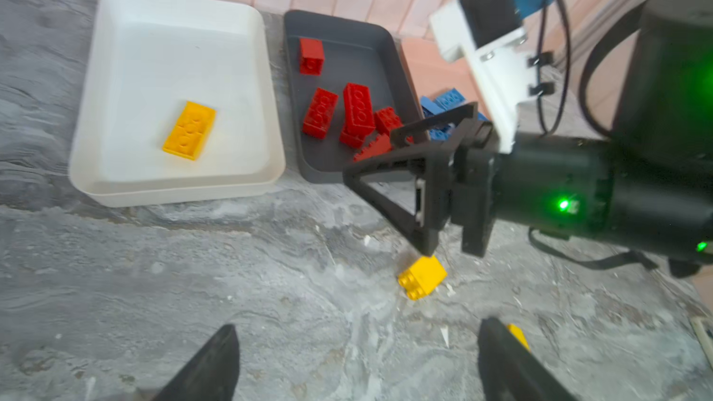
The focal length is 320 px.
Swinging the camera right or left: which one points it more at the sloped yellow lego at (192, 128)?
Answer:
Left
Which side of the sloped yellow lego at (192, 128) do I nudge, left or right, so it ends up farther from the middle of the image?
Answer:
Right
